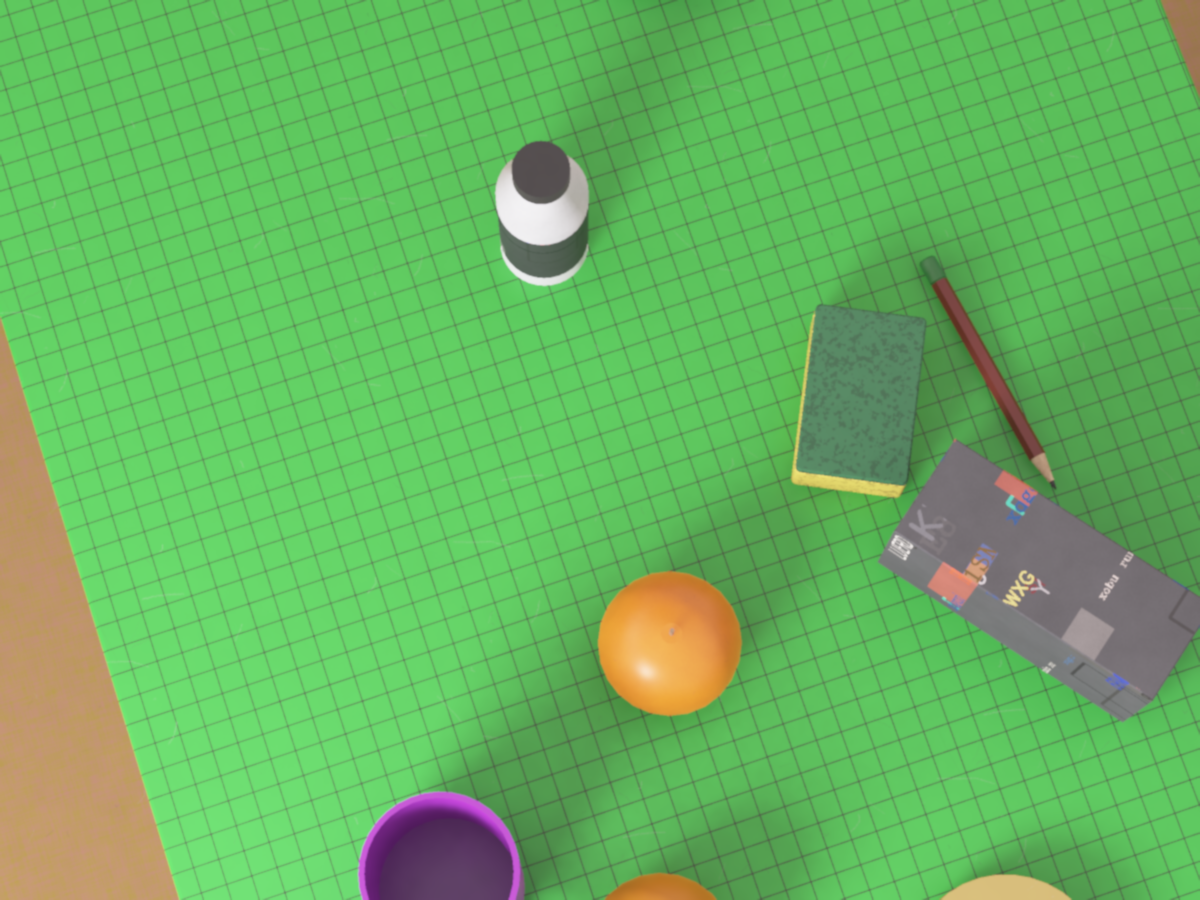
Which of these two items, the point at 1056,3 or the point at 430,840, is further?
the point at 1056,3

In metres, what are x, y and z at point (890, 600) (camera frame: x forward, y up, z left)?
(1.641, -0.081, -0.156)

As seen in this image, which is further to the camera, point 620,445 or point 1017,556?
point 620,445

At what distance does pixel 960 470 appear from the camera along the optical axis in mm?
1564

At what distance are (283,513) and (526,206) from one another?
0.224 metres

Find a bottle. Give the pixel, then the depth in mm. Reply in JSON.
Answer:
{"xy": [543, 214], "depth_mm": 1569}

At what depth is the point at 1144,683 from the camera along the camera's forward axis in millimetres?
1541

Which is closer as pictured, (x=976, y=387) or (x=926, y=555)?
(x=926, y=555)

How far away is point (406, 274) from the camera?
1678 millimetres

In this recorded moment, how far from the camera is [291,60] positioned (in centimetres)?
170.4

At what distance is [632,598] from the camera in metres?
1.582

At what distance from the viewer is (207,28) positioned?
1708mm

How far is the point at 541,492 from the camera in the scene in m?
1.653

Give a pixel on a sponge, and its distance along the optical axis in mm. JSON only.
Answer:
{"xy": [859, 400], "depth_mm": 1626}

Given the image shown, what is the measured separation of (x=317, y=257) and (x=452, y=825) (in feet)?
1.054

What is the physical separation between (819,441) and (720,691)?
144mm

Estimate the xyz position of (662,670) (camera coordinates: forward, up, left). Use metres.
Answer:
(1.567, -0.113, -0.032)

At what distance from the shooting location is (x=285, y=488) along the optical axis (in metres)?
1.653

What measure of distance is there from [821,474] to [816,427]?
2.5cm
